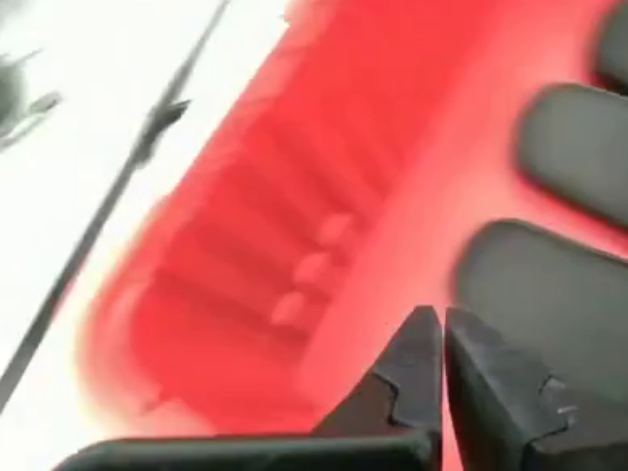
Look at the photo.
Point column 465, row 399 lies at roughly 8.2 cm from the camera.
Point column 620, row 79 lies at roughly 34.6 cm from the camera.
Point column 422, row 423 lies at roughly 6.0 cm from the camera.
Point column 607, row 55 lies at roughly 35.4 cm from the camera.
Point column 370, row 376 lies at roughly 7.4 cm from the camera.
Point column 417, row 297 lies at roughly 36.7 cm from the camera.
